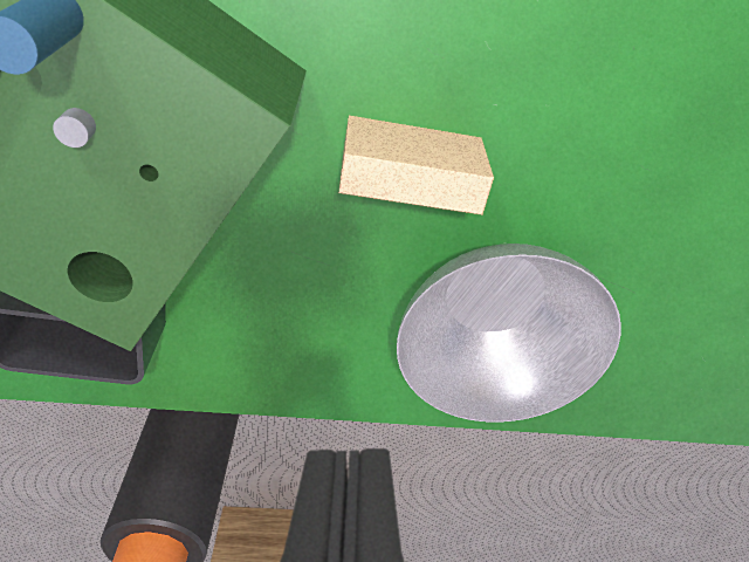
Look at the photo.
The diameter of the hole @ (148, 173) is 0.8 centimeters.
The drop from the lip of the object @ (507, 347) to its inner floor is 5.0 centimeters.
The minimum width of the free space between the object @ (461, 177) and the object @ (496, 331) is 2.5 centimeters.
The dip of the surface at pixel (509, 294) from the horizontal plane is 0 degrees.
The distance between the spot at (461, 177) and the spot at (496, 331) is 15.3 centimeters.
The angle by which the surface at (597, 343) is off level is 67 degrees.
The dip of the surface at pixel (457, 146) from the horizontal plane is 90 degrees.
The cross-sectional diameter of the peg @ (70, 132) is 1.3 centimeters.
